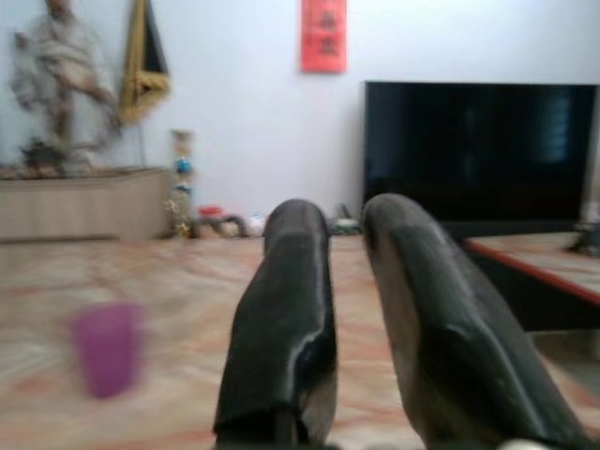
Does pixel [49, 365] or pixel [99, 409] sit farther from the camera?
pixel [49, 365]
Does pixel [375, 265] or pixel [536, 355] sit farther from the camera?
pixel [375, 265]
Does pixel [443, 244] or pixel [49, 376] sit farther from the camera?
pixel [49, 376]
